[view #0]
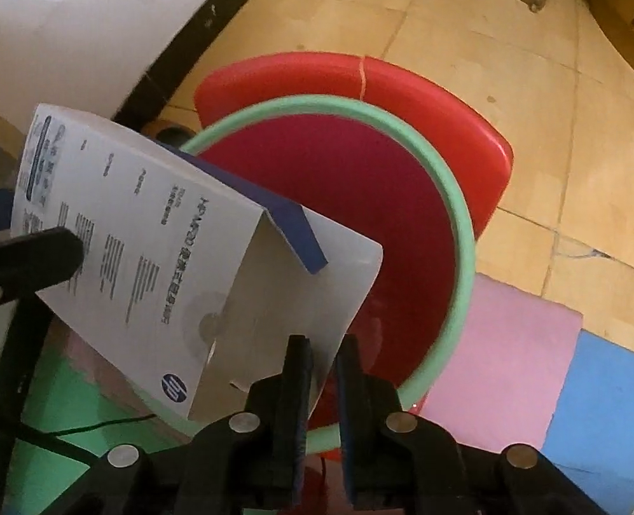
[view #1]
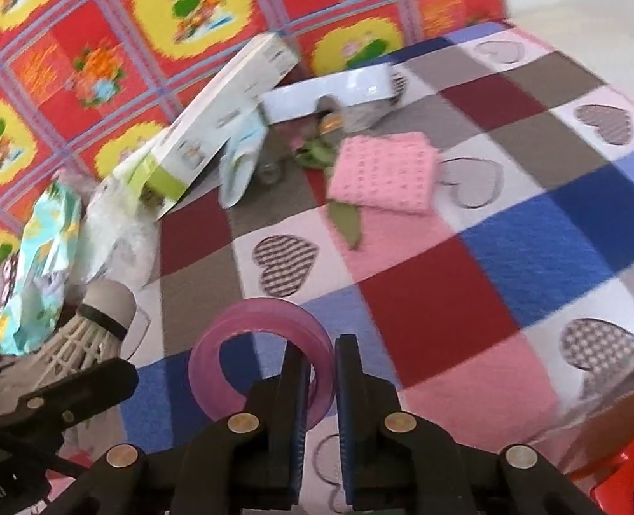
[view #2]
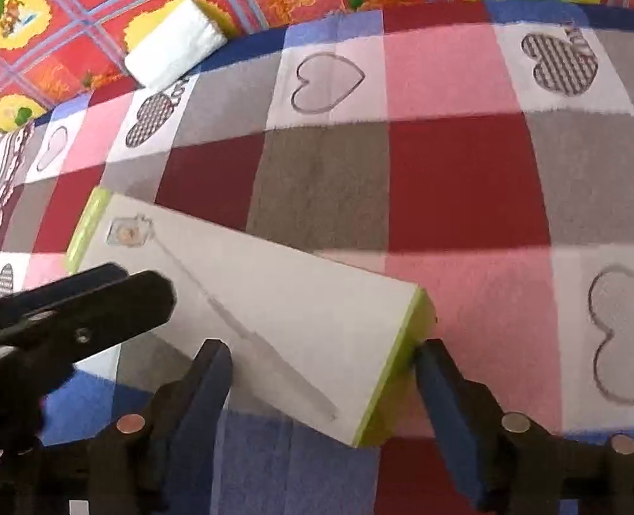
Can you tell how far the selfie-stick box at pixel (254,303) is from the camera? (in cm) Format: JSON {"answer_cm": 12.9}
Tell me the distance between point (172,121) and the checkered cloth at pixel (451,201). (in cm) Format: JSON {"answer_cm": 20.6}
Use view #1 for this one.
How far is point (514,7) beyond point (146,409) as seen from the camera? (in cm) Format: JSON {"answer_cm": 14.8}
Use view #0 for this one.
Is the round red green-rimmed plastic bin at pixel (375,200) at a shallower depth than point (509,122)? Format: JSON {"answer": true}
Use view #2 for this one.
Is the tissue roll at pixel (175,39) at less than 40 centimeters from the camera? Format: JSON {"answer": true}
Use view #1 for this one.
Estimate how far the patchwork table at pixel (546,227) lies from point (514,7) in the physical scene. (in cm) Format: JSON {"answer_cm": 37.2}
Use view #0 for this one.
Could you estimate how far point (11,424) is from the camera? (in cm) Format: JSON {"answer_cm": 71.3}
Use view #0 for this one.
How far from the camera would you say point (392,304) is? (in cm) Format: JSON {"answer_cm": 41.6}
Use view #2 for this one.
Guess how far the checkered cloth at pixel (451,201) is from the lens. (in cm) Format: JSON {"answer_cm": 17.1}
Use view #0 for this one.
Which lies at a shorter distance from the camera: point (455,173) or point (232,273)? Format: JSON {"answer": "point (232,273)"}
